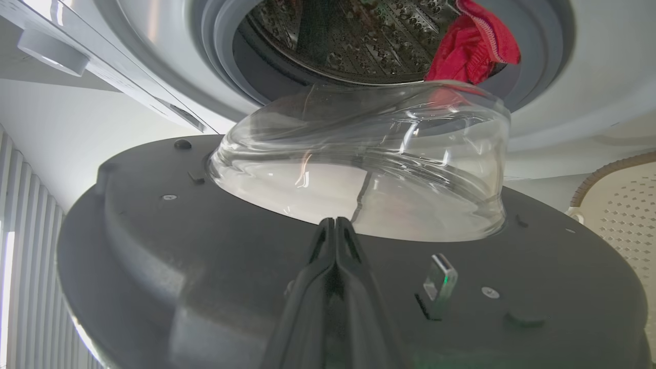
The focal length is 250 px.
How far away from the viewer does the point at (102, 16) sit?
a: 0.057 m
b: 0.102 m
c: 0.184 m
c: 0.184 m
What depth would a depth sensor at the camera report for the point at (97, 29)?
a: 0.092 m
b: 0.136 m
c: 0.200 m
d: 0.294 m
c: 0.200 m
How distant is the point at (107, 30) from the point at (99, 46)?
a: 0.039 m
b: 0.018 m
a: 0.039 m
